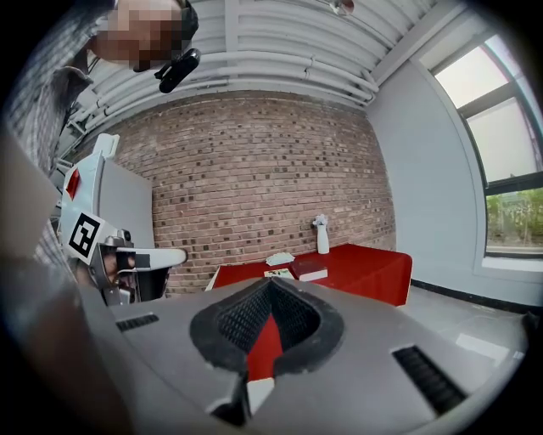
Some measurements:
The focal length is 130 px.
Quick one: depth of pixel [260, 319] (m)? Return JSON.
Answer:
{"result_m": 0.079}
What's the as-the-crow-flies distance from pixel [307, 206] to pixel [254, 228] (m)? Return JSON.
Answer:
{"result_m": 0.501}
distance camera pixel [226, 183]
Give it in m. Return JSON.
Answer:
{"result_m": 1.002}
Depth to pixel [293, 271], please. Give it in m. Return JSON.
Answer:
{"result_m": 0.725}
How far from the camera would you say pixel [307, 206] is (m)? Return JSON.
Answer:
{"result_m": 1.112}
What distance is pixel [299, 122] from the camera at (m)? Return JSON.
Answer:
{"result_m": 1.156}
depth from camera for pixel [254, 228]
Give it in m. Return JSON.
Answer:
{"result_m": 1.022}
